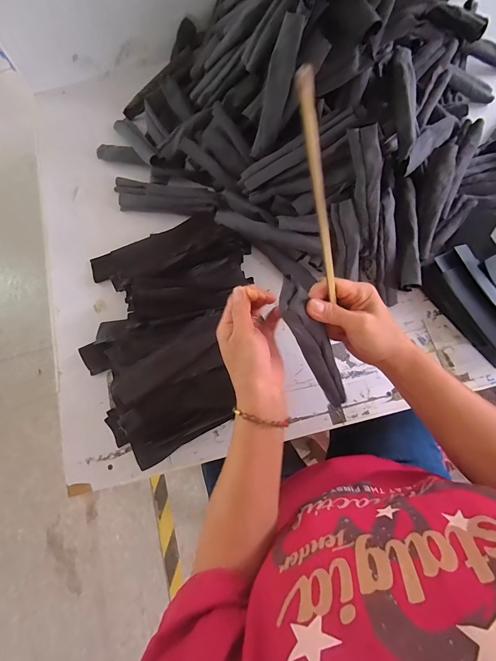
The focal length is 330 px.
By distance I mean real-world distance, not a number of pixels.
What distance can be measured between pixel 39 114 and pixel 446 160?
0.82 m

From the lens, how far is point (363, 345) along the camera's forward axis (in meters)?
0.36

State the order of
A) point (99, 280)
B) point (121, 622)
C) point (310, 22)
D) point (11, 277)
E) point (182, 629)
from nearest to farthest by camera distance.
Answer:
1. point (182, 629)
2. point (310, 22)
3. point (99, 280)
4. point (121, 622)
5. point (11, 277)

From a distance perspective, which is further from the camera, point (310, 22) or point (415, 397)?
point (310, 22)

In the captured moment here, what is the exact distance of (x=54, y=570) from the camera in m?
1.14

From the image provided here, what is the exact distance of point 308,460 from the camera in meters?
1.07

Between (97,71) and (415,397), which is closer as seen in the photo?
(415,397)

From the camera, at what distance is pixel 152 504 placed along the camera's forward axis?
3.940 ft

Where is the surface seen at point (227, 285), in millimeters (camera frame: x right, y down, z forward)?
(-36, -76, 549)

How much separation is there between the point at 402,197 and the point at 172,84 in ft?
1.57

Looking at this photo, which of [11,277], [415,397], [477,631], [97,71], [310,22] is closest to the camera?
[477,631]

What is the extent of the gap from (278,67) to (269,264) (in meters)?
0.29

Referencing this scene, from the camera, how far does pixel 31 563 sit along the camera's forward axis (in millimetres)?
1174

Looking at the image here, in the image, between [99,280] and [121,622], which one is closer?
[99,280]

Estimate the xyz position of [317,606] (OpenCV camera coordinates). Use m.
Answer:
(0.048, 0.191, 0.232)

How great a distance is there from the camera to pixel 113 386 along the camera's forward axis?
0.46 m

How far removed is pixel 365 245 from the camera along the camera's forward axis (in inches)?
21.00

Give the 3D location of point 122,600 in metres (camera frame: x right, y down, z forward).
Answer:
(-0.434, 0.932, 1.130)

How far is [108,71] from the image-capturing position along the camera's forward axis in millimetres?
721

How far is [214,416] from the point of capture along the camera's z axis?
48.9cm

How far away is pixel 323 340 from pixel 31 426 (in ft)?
4.70

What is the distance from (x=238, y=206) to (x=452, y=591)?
548 mm

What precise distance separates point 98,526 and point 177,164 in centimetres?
124.0
